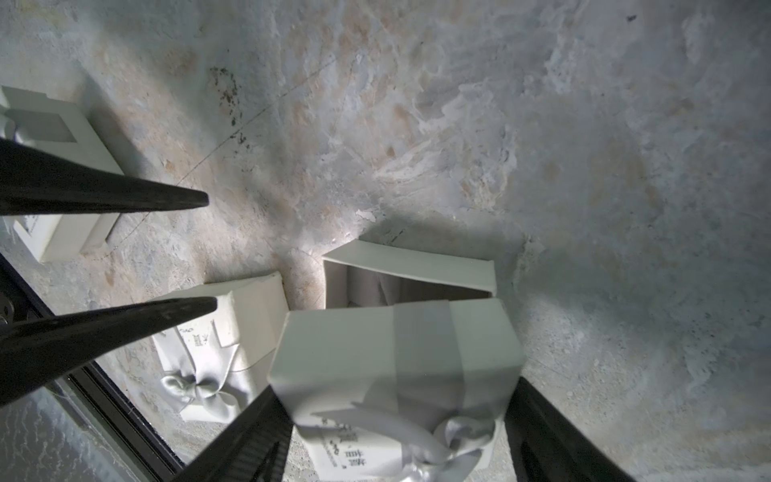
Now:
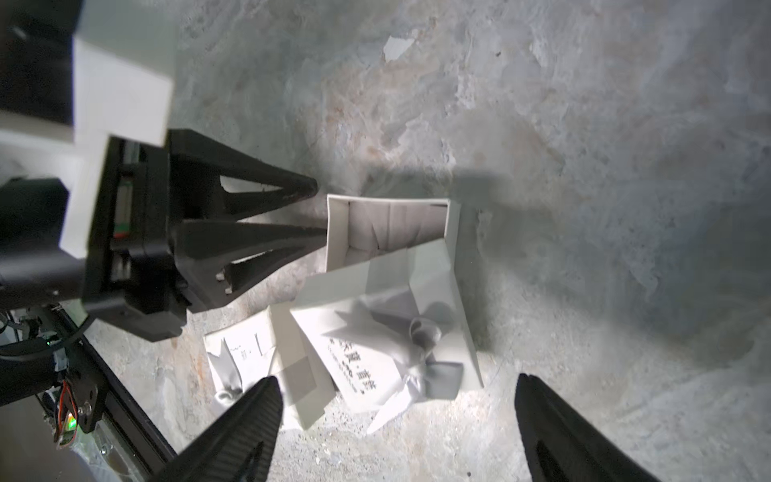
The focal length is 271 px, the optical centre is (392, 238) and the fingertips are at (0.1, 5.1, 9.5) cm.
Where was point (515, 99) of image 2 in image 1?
[630, 101]
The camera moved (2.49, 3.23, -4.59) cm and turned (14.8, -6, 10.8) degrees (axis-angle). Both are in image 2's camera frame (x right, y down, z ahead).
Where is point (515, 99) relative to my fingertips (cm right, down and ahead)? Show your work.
Same point in image 1: (630, 101)
Lens distortion: small
Corrected for the turn = (630, 101) rotated by (-14.8, 6, -10.8) degrees = (629, 130)
Parallax in x = 629 - 515 = 114 px
Pixels from centre = 629 - 392 = 237 px
Depth = (focal length * move right - pixels from centre * move ahead) / parallax = (271 * 2.49 - 237 * (-4.59)) / 114 = (674.79 - (-1087.83)) / 114 = 1762.62 / 114 = 15.5 cm
Right of the camera ~ 7.0 cm
Down from the camera ~ -7.4 cm
Offset = (right, down, depth) - fingertips = (7.0, -7.4, 15.5) - (0.1, 5.1, 9.5) = (6.9, -12.5, 6.0) cm
Would closing now pinch that exact spot? no
